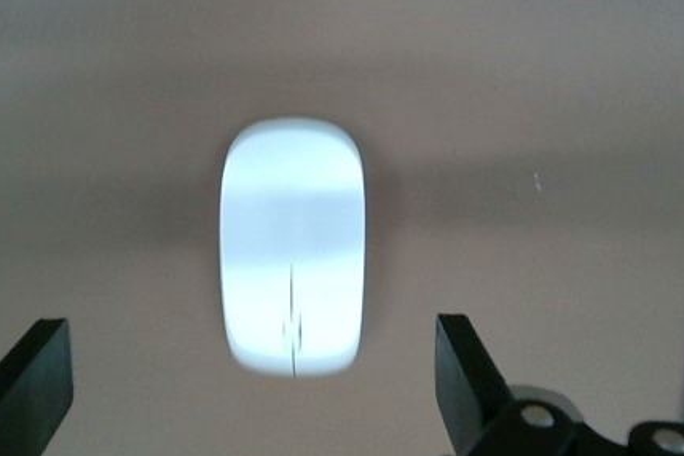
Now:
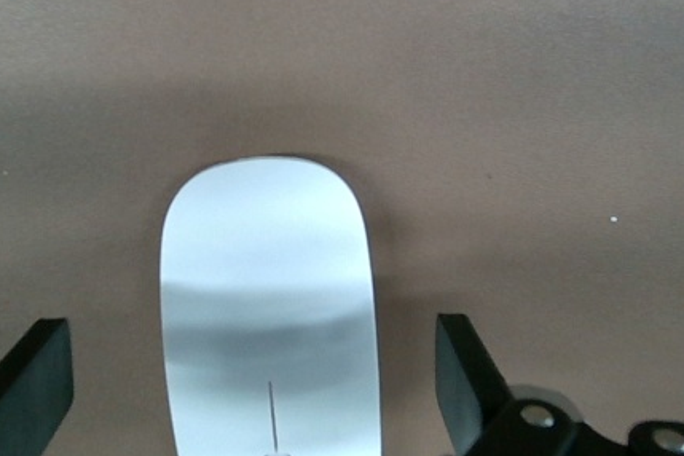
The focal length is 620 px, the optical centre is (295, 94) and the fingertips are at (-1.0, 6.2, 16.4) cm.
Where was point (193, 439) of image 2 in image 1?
[238, 304]
